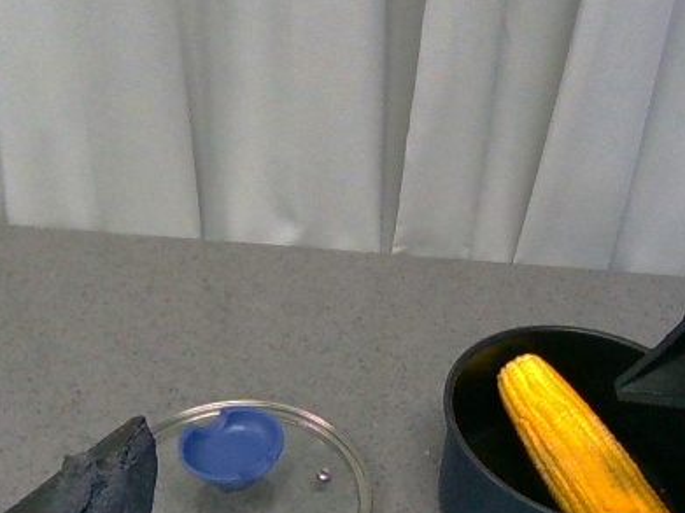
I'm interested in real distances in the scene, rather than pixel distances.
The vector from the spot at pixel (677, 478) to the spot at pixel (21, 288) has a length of 562 millimeters.
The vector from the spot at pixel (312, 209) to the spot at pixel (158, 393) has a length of 261 millimeters.
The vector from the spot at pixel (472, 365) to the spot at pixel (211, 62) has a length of 382 millimeters.
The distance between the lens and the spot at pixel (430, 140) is 648 millimeters.
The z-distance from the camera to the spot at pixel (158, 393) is 525 millimeters.
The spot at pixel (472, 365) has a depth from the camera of 438 millimeters.
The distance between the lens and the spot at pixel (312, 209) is 709 millimeters.
